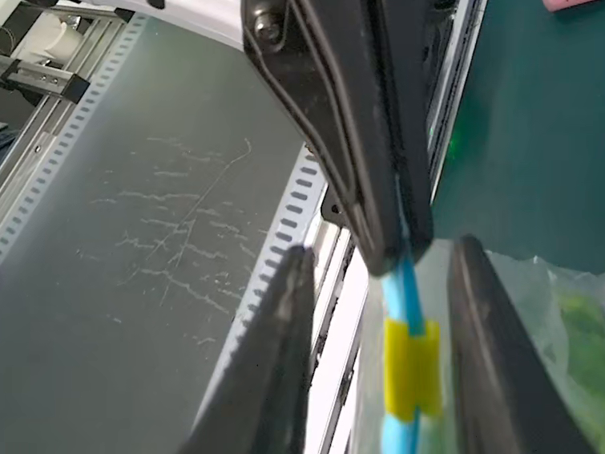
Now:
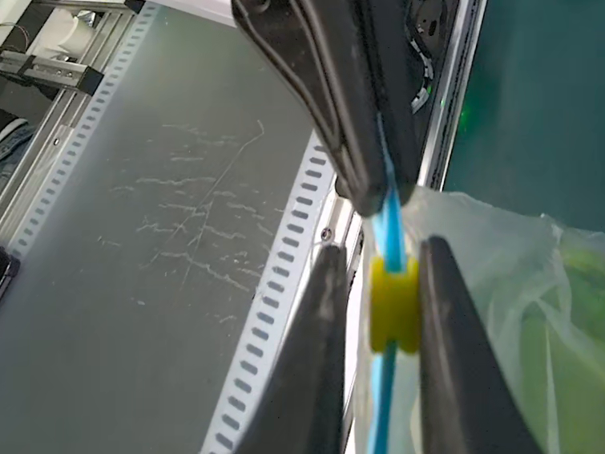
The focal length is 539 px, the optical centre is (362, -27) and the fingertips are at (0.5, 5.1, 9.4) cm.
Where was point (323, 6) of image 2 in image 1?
[346, 63]
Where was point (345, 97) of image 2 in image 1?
[365, 156]
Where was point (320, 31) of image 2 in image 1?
[342, 87]
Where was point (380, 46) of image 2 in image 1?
[400, 106]
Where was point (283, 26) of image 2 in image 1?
[296, 68]
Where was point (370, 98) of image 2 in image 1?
[389, 159]
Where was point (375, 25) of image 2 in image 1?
[396, 84]
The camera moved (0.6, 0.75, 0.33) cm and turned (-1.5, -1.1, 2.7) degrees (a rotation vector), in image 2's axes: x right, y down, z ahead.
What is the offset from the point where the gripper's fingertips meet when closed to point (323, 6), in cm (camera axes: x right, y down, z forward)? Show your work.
Match in image 1: (346, 63)
Lens distortion: small, but non-square pixels can throw off triangulation
Depth ≈ 11.7 cm
Right of the camera = (x - centre x) · depth / focal length = (323 - 362) · 11.7 / 539 = -0.8 cm
Down from the camera = (y - centre y) · depth / focal length = (6 - (-27)) · 11.7 / 539 = 0.7 cm
Offset = (right, down, depth) - fingertips = (-0.8, 0.7, 11.7) - (0.5, 5.1, 9.4) = (-1.3, -4.4, 2.3) cm
Between the fingers? no
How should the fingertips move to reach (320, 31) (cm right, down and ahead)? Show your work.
Match in image 1: (342, 87)
Lens distortion: small, but non-square pixels can throw off triangulation
Depth ≈ 11.7 cm
Right of the camera = (x - centre x) · depth / focal length = (320 - 362) · 11.7 / 539 = -0.9 cm
Down from the camera = (y - centre y) · depth / focal length = (31 - (-27)) · 11.7 / 539 = 1.3 cm
Offset = (right, down, depth) - fingertips = (-0.9, 1.3, 11.7) - (0.5, 5.1, 9.4) = (-1.4, -3.8, 2.3) cm
Between the fingers? no
